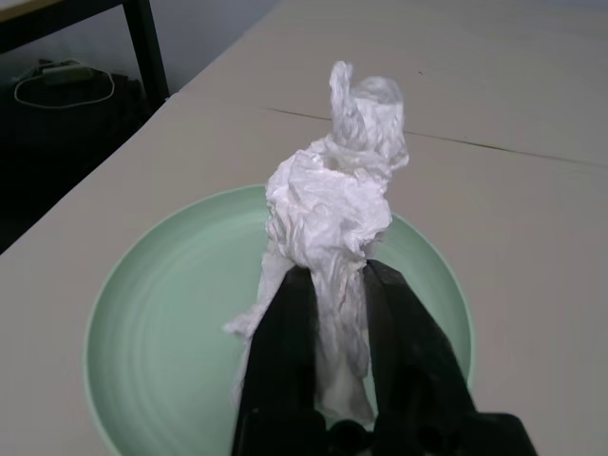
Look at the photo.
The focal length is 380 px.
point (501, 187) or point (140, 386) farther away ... point (501, 187)
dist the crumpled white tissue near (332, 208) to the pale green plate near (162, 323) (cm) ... 12.9
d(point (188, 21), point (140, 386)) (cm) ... 150.9
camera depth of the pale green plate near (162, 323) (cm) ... 19.7
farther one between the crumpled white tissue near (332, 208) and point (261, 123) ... point (261, 123)
